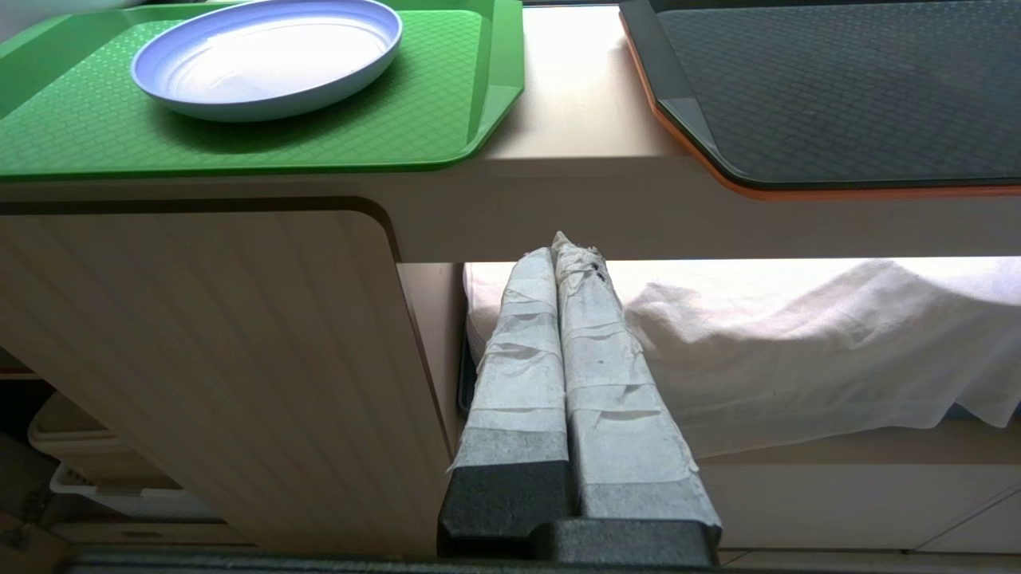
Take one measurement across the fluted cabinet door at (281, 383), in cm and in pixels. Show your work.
Real size ≈ 39.7 cm
Opposite edges: (51, 383), (430, 383)
Size in the image = 430 − 51 = 379 px
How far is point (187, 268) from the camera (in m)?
0.39
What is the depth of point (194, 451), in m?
0.65
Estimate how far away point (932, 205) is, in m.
0.33
